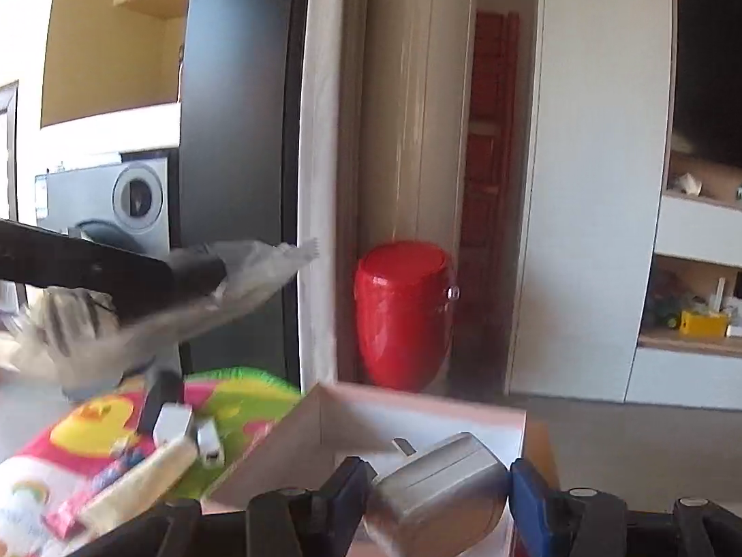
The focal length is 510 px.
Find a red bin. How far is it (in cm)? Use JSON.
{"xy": [405, 311], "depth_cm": 120.6}
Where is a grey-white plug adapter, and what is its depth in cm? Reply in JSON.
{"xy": [439, 513], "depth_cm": 11.6}
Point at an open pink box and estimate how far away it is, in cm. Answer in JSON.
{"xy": [361, 427], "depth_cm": 46.3}
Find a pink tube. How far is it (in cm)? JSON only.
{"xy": [71, 513], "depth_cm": 33.0}
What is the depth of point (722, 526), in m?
0.077
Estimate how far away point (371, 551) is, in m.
0.267
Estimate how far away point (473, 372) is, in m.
1.879
